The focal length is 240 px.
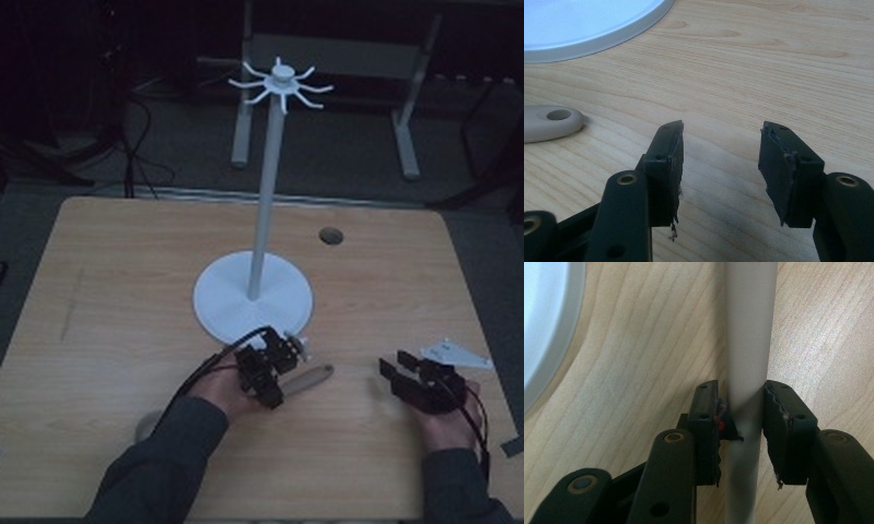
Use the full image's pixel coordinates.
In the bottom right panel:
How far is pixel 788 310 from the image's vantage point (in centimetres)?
11.0

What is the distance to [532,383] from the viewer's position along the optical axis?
4.27 inches

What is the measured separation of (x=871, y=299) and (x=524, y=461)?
186mm

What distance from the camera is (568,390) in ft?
0.39

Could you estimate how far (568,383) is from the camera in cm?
11.8

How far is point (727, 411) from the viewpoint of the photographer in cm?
9.1

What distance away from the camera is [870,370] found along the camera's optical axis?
0.11 m

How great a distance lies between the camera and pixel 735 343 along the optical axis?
0.08 m

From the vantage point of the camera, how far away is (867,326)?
109 mm

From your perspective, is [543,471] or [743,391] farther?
[543,471]

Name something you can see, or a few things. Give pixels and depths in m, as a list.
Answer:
- beige handle [750, 371]: 0.085 m

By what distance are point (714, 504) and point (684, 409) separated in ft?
0.16

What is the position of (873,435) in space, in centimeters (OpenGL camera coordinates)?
(8.9, -2.2, -11.3)

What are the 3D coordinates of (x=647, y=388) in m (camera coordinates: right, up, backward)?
(-0.025, 0.002, -0.117)

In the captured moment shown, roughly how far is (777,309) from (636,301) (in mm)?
67

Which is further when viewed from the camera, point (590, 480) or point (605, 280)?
point (605, 280)

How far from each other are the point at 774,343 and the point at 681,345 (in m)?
0.04

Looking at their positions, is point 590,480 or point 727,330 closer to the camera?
point 590,480
